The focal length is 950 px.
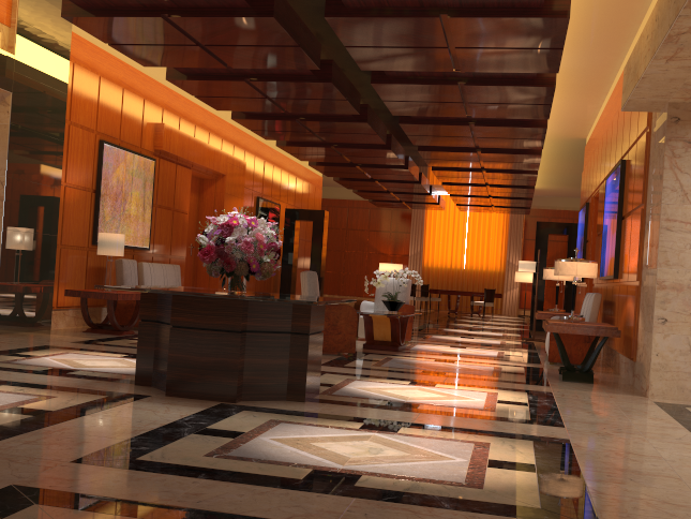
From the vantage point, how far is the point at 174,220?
16003 millimetres

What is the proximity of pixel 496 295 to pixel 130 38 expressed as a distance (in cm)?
2062

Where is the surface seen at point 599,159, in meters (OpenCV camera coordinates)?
(4.16, -1.65, 15.95)

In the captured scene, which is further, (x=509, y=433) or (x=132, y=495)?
(x=509, y=433)

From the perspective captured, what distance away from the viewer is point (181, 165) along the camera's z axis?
16270 millimetres

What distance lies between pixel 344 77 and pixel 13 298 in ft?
16.6

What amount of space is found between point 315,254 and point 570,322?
12898mm

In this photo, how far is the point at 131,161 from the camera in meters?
13.9

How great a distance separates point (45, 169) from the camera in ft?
37.3

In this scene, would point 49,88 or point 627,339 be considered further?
point 49,88

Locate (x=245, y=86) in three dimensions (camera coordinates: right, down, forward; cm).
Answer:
(-128, -222, 1217)

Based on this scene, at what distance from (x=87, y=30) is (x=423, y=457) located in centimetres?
654

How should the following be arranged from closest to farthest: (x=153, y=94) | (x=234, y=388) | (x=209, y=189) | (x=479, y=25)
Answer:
1. (x=234, y=388)
2. (x=479, y=25)
3. (x=153, y=94)
4. (x=209, y=189)

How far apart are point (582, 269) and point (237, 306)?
5.02m

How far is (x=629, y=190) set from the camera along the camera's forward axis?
1125 centimetres

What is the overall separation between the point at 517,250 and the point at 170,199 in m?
19.6

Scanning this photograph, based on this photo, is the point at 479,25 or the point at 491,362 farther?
the point at 491,362

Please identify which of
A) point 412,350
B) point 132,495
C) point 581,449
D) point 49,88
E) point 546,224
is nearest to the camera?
point 132,495

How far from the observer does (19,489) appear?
143 inches

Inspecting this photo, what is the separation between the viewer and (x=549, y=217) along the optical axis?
109 feet

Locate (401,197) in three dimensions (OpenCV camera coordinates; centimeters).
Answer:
(157, -175, 2715)

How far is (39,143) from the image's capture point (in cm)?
1117

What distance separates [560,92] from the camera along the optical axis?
52.0ft
